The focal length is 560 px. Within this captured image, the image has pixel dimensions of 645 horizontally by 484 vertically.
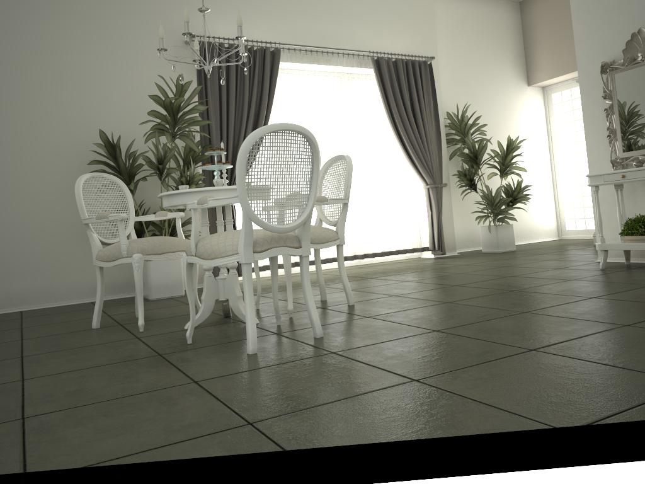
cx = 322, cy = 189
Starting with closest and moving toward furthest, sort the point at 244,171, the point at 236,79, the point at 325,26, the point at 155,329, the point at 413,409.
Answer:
the point at 413,409, the point at 244,171, the point at 155,329, the point at 236,79, the point at 325,26

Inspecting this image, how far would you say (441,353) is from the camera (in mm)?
2285

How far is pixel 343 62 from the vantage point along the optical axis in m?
6.88

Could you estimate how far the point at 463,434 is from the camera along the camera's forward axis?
1432mm

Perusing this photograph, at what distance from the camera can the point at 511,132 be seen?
871cm

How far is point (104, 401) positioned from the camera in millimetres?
1983

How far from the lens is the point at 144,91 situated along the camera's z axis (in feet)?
18.9

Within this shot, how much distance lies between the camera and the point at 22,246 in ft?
16.8

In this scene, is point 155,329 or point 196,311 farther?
point 196,311

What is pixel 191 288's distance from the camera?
2.91 m

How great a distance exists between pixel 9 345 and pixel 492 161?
6247 millimetres

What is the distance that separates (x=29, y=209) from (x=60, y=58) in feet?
4.90

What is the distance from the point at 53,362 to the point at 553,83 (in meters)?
8.37

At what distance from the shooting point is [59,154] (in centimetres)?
533

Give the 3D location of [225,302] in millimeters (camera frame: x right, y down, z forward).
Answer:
(-613, 714, 3503)

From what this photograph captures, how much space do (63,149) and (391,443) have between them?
4718 millimetres

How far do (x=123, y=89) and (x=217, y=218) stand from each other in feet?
8.99

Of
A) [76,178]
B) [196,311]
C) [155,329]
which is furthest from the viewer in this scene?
[76,178]

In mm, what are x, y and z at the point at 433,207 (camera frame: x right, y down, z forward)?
(1414, 224, 7072)

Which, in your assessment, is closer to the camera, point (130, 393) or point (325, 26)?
point (130, 393)

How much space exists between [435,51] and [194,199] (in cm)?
543

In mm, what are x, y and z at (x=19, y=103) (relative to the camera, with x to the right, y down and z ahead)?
(-2836, -809, 5211)

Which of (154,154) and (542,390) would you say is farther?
(154,154)
